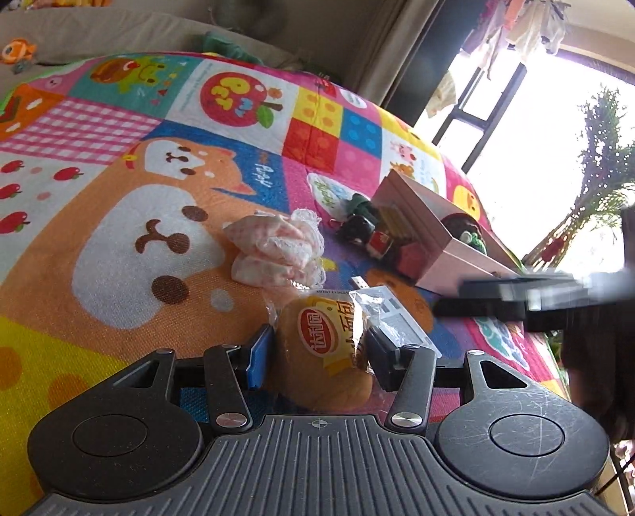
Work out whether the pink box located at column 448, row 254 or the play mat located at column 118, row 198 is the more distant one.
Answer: The pink box.
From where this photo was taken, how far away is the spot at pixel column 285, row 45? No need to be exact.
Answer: 106 centimetres.
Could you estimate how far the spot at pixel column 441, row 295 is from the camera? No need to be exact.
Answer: 32 centimetres.
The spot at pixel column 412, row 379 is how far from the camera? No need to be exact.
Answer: 8 centimetres.
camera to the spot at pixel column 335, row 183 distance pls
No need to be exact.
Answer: 45 centimetres.
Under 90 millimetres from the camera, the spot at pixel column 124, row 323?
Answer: Nope.
